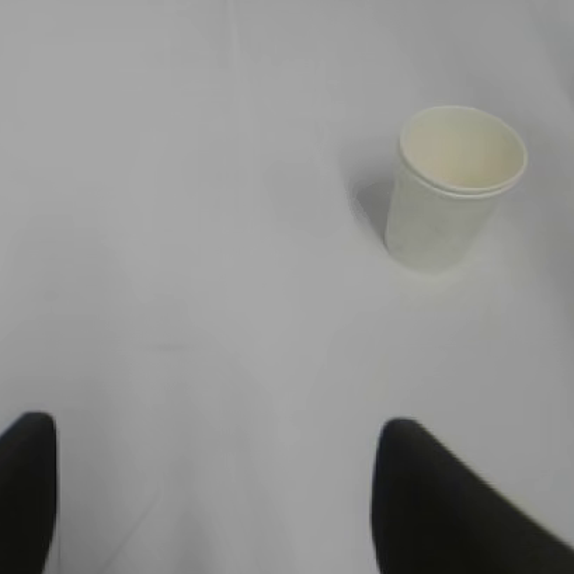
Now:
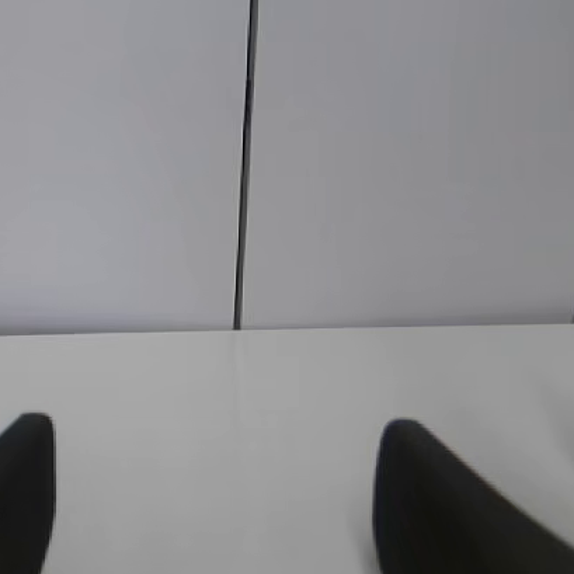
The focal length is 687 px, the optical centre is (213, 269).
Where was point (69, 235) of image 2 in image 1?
out of view
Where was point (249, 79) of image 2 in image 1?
out of view
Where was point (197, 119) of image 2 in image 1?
out of view
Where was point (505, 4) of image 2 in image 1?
out of view
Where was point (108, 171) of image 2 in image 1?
out of view
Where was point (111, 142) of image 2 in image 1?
out of view
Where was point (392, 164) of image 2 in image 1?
out of view
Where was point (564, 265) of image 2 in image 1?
out of view
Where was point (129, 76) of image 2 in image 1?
out of view
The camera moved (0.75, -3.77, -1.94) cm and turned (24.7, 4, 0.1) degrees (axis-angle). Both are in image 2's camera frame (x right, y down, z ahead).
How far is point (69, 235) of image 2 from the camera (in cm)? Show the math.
Same point in image 1: out of view, so can't triangulate
Depth ≈ 62.7 cm
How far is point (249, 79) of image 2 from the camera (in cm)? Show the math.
Same point in image 1: out of view, so can't triangulate
Depth ≈ 58.6 cm
